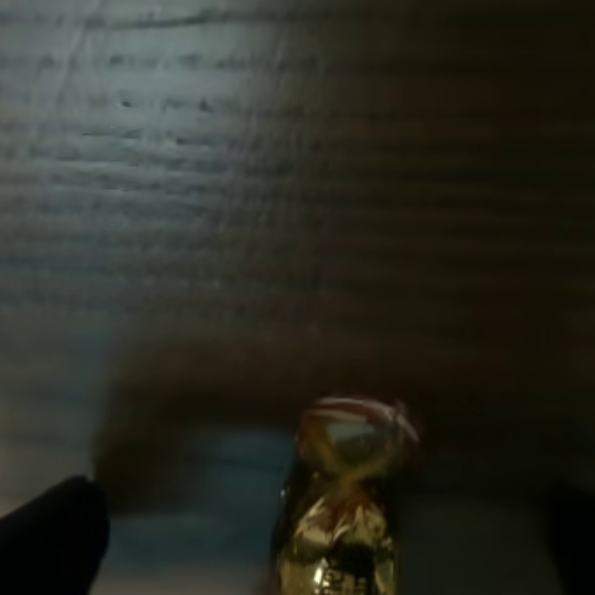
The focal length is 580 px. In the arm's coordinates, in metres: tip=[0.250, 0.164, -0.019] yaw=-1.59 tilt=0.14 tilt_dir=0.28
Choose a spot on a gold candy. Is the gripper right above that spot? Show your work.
Gold candy: pixel (339, 523)
Spot straight below the gripper: (333, 483)
Gap right in the image: about 0.002 m
Gap up in the image: about 0.003 m
Image right, in the arm's axes = (cos(yaw), sin(yaw)) = (cos(-1.59), sin(-1.59)) = (-0.019, -1.000)
Image up, in the arm's axes = (-sin(yaw), cos(yaw)) = (1.000, -0.019)
Move = gap right * image right + gap up * image up = 0.002 * (-0.019, -1.000) + 0.003 * (1.000, -0.019) = (0.003, -0.002) m
Target = tip + move = (0.250, 0.164) + (0.003, -0.002) = (0.253, 0.162) m
Length of the move = sqrt(0.003^2 + (-0.002)^2) = 0.004 m
Lined up (within 0.02 m)? 0.004 < 0.02, so yes
